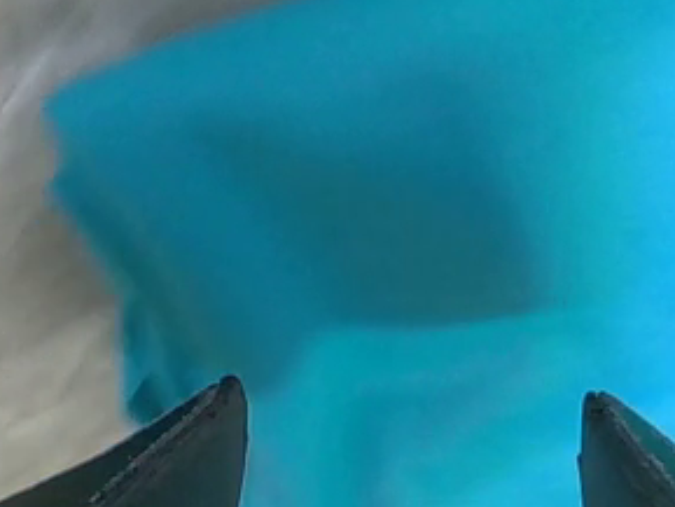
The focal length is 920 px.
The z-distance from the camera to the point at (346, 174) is 14.0 centimetres.
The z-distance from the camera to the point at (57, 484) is 10.3 centimetres.
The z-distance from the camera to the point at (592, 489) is 13.6 centimetres.
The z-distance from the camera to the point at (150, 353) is 17.7 centimetres.
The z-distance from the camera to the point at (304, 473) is 17.5 centimetres.
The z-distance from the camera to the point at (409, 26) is 13.7 centimetres.
